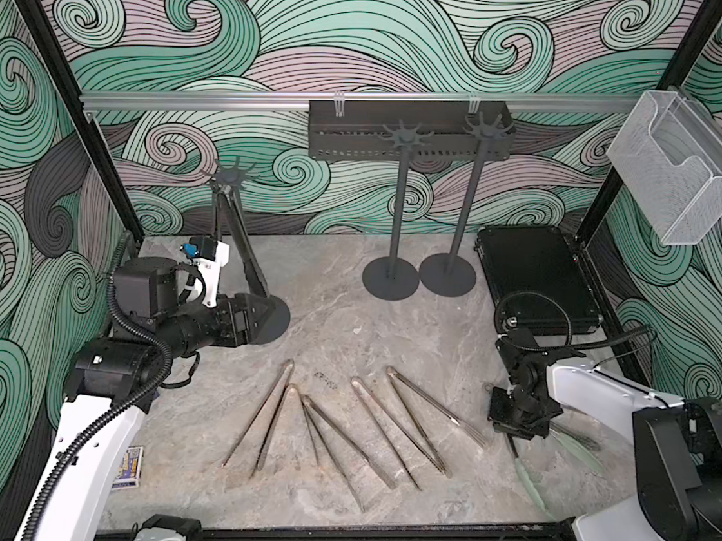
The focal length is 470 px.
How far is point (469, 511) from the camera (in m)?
0.813
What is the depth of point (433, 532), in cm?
81.6
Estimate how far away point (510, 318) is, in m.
1.006
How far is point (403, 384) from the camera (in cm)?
96.5
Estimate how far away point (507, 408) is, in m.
0.808
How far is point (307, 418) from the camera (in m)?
0.901
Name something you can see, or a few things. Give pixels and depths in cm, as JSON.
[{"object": "centre steel tongs", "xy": [327, 436], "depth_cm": 89.7}, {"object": "right steel tongs", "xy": [360, 399], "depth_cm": 94.1}]
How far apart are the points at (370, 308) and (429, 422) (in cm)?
29.6
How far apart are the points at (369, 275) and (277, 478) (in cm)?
51.6
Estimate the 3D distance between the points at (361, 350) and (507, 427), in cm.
33.3
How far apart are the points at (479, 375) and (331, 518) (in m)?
0.412
